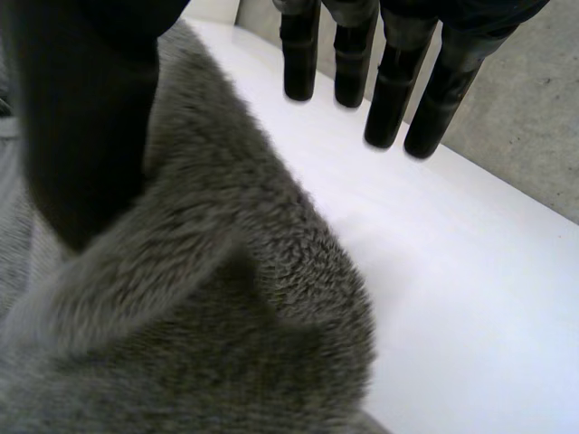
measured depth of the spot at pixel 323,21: 73.1 cm
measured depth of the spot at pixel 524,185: 56.7 cm
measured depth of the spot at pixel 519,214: 48.2 cm
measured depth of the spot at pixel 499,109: 56.4 cm
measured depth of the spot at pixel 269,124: 45.6 cm
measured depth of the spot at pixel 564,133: 51.8 cm
